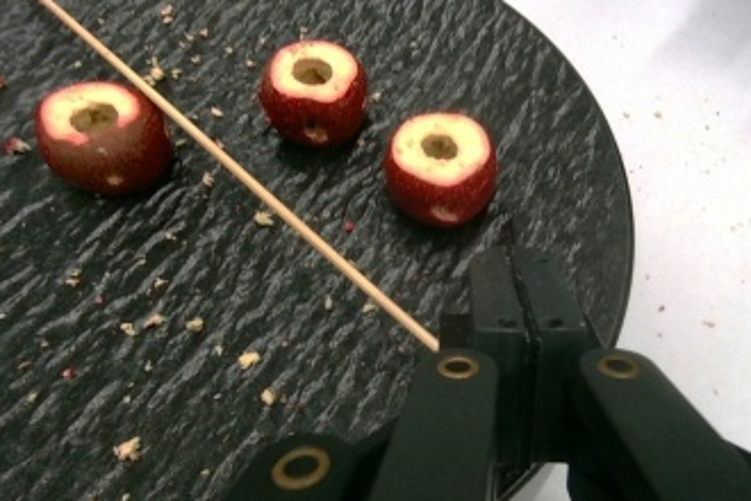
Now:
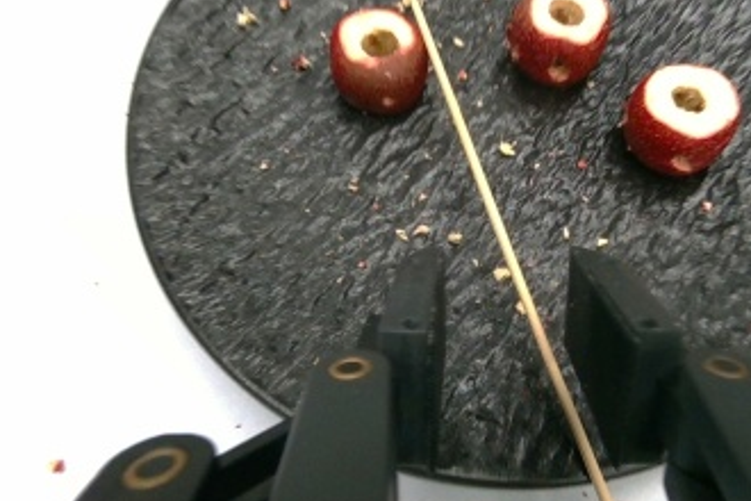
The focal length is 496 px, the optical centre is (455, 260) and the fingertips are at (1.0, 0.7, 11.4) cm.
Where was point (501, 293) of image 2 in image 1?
[248, 381]
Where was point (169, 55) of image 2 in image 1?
out of view
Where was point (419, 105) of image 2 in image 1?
[167, 182]
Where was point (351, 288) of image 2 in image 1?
[44, 407]
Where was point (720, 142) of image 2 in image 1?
[475, 187]
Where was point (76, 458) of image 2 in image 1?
out of view
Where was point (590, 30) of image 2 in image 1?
[336, 87]
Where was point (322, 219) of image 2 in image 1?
[21, 324]
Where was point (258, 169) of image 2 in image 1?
out of view
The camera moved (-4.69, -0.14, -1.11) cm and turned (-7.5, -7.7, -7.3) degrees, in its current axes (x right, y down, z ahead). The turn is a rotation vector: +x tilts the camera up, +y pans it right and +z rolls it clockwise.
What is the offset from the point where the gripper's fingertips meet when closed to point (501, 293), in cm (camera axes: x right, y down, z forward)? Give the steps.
Same point in image 1: (248, 381)
Lens distortion: small
Corrected for the turn = (248, 381) rotated by (7.5, 7.7, 7.3) degrees = (317, 289)
Parallax in x = 317 - 501 = -184 px
Pixels from centre = 317 - 455 = -138 px
Depth = (focal length · move right - pixels from centre · move ahead) / parallax = (496 · (-4.69) - (-138) · (-1.11)) / (-184) = (-2326.24 - 153.18) / (-184) = -2479.42 / (-184) = 13.5 cm
Right of the camera = (x - centre x) · depth / focal length = (501 - 455) · 13.5 / 496 = 1.3 cm
Down from the camera = (y - centre y) · depth / focal length = (293 - 260) · 13.5 / 496 = 0.9 cm
From the fingertips = (right, down, depth) - fingertips = (1.3, 0.9, 13.5) - (1.0, 0.7, 11.4) = (0.3, 0.2, 2.1) cm
Between the fingers? no
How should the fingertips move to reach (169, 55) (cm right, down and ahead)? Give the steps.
Same point in image 1: out of view, so can't triangulate
Estimated depth ≈ 14.0 cm
Right of the camera = (x - centre x) · depth / focal length = (169 - 455) · 14.0 / 496 = -8.1 cm
Down from the camera = (y - centre y) · depth / focal length = (55 - 260) · 14.0 / 496 = -5.8 cm
From the fingertips = (right, down, depth) - fingertips = (-8.1, -5.8, 14.0) - (1.0, 0.7, 11.4) = (-9.1, -6.5, 2.6) cm
Between the fingers? no
